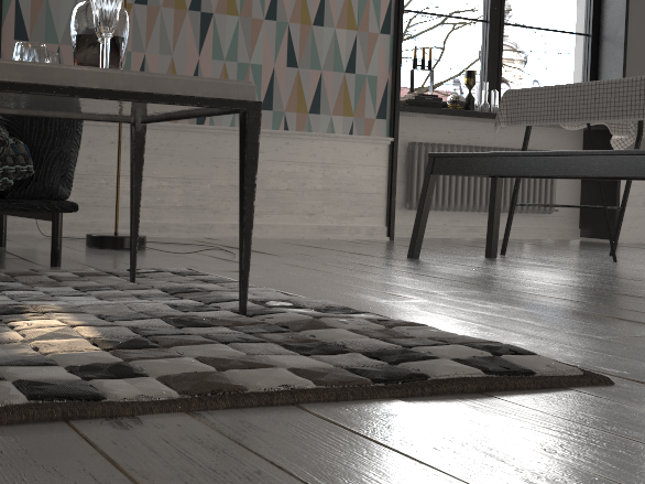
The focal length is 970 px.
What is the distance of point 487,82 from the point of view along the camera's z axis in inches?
241

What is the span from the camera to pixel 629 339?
2139 millimetres

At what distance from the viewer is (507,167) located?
3791 millimetres

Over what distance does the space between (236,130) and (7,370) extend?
396 centimetres

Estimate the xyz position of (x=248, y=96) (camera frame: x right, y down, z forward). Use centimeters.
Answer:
(-15, -30, 200)

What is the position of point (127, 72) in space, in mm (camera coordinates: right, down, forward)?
(-382, -332, 1871)

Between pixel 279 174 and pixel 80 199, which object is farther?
pixel 279 174

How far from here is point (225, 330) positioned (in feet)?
5.95

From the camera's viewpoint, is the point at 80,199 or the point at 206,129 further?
the point at 206,129

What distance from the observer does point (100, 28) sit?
2.16 m

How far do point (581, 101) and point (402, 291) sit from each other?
179cm

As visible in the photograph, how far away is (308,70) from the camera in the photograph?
214 inches

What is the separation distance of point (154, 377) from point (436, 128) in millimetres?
5052

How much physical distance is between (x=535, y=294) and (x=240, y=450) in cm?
203

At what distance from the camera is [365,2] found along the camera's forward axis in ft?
18.3

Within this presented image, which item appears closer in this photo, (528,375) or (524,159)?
(528,375)

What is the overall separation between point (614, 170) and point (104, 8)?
191 cm

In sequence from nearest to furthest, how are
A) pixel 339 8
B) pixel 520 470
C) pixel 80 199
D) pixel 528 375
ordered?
1. pixel 520 470
2. pixel 528 375
3. pixel 80 199
4. pixel 339 8

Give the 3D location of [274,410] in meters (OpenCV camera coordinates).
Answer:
(-0.06, 0.22, 1.29)

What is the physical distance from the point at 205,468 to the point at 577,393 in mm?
721

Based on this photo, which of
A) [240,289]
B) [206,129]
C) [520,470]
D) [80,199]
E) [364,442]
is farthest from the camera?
[206,129]

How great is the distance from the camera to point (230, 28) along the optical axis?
16.9 feet

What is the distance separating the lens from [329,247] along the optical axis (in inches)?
187
